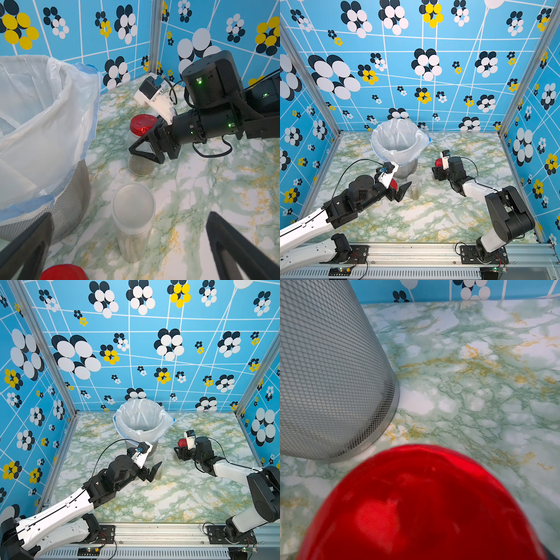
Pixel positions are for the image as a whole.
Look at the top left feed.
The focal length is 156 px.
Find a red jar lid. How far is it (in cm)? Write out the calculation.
Position in the image: (143, 123)
Edges: (131, 131), (151, 115)
Apparent size = √((151 − 131)² + (131 − 115)²) = 26 px
Actual size ≈ 6.1 cm
Depth = focal length × actual size ÷ apparent size = 156 × 6.1 ÷ 26 = 36.6 cm
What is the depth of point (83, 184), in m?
0.327
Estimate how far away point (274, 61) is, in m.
0.503
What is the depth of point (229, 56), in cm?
21.2
